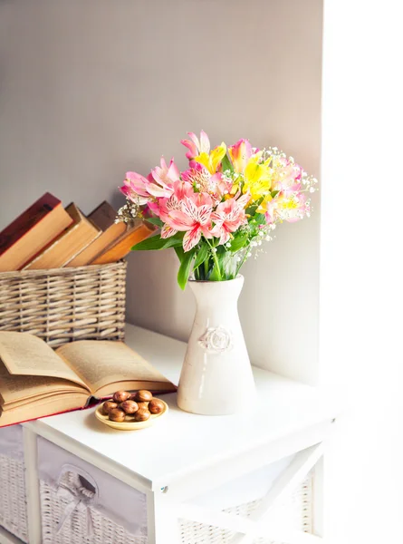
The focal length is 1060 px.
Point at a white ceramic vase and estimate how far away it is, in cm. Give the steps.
Position in the image: (215, 354)
Edges: (214, 413), (217, 281)
Span in pixels = √((217 − 214)² + (413 − 281)²) = 132 px
Real span ≈ 19.3 cm
Distance = focal length × real span ÷ span in pixels = 1060 × 19.3 ÷ 132 = 155.0 cm
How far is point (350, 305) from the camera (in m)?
1.652
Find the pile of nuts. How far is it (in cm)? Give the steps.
Position in the image: (132, 406)
Edges: (102, 409), (163, 403)
Span in pixels = √((163 − 102)² + (409 − 403)²) = 61 px
Real span ≈ 8.7 cm
Distance = focal length × real span ÷ span in pixels = 1060 × 8.7 ÷ 61 = 151.2 cm
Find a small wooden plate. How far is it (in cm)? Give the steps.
Position in the image: (129, 420)
Edges: (100, 421), (167, 412)
Span in pixels = √((167 − 100)² + (421 − 412)²) = 68 px
Real span ≈ 9.5 cm
Distance = focal length × real span ÷ span in pixels = 1060 × 9.5 ÷ 68 = 148.1 cm
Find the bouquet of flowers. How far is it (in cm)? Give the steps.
Position in the image: (216, 205)
Edges: (117, 219), (316, 181)
Span in pixels = √((316 − 117)² + (219 − 181)²) = 203 px
Real span ≈ 28.6 cm
Distance = focal length × real span ÷ span in pixels = 1060 × 28.6 ÷ 203 = 149.3 cm
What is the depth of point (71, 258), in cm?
179.3
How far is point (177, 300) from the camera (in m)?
1.941
